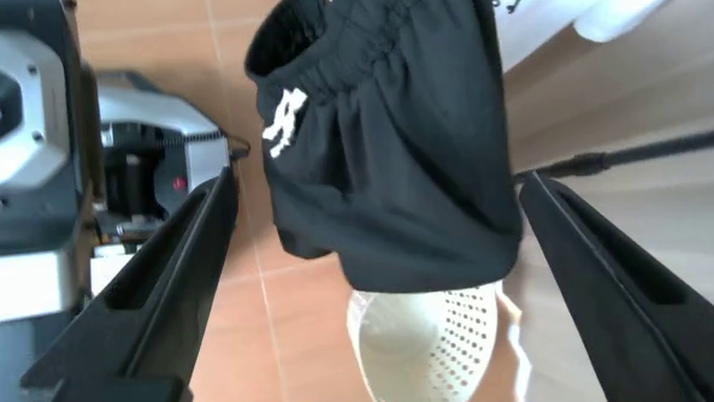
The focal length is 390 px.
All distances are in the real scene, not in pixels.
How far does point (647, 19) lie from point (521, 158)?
0.513m

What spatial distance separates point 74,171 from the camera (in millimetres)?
366

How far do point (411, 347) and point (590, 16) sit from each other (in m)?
1.022

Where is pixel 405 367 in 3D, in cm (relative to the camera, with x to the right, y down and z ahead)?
(15.0, 51.6, 119.9)

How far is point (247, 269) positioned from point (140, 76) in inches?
24.29

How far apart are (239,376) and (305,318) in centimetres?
26.7

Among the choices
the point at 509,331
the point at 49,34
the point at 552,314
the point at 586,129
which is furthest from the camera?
the point at 509,331

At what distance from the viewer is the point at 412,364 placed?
1.213 metres

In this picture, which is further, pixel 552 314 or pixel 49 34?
pixel 552 314

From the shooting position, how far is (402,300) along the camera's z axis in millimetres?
1268

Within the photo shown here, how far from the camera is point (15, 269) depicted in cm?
32.1

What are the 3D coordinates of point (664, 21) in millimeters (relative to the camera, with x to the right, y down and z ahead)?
(526, -308, 665)

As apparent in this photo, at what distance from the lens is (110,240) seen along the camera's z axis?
995 millimetres

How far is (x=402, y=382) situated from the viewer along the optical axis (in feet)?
3.680

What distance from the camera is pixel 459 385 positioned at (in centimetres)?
105.1

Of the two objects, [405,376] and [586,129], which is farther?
[405,376]

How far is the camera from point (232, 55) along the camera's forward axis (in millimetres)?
1232

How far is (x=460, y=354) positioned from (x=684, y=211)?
2.201 ft

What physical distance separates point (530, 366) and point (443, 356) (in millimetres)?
362

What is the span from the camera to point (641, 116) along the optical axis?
76.0 cm

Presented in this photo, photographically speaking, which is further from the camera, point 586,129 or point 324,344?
point 324,344

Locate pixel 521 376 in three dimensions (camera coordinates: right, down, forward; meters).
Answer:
(0.588, 0.624, 1.376)

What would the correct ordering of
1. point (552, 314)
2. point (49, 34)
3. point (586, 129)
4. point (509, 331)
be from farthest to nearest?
point (509, 331)
point (552, 314)
point (586, 129)
point (49, 34)
